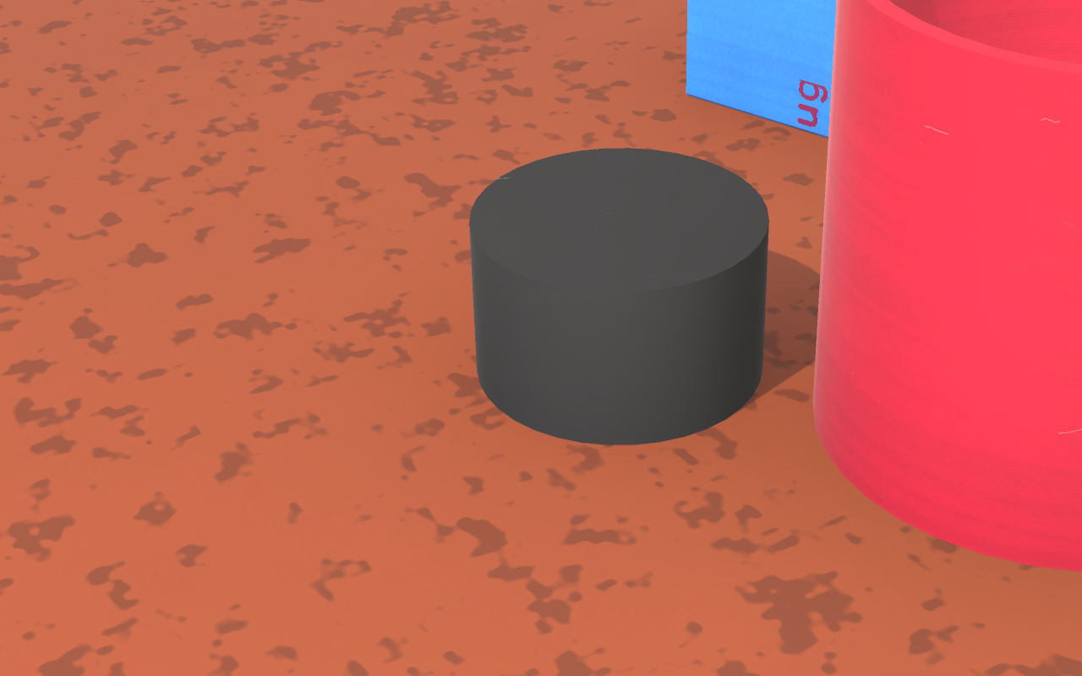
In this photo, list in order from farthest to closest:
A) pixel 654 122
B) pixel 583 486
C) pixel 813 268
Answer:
pixel 654 122
pixel 813 268
pixel 583 486

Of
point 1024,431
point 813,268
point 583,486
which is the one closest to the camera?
point 1024,431

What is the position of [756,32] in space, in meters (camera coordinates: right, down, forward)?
(0.046, -0.065, 0.414)

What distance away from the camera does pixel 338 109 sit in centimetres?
43.4

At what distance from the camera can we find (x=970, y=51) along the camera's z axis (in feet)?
0.846

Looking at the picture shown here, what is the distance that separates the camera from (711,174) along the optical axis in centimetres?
33.9

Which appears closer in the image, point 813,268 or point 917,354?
point 917,354

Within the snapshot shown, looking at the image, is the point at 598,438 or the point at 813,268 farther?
the point at 813,268

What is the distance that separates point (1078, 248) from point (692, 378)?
7.5cm

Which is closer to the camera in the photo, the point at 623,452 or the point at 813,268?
the point at 623,452

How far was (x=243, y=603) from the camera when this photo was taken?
11.42 inches

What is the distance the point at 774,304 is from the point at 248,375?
97mm

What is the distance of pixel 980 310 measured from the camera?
0.275m

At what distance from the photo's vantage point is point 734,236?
1.051 ft

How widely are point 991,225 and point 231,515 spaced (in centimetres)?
12.6

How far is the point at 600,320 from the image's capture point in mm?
309

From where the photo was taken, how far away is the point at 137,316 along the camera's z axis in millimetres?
361

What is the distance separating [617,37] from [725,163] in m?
0.070

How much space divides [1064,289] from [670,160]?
0.309ft

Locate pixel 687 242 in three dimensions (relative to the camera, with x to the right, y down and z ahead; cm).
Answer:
(2.4, -1.6, 31.9)

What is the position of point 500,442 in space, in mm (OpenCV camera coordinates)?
(-7, 17, 324)

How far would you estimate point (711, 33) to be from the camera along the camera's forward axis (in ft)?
1.386

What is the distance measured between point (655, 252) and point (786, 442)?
0.126ft
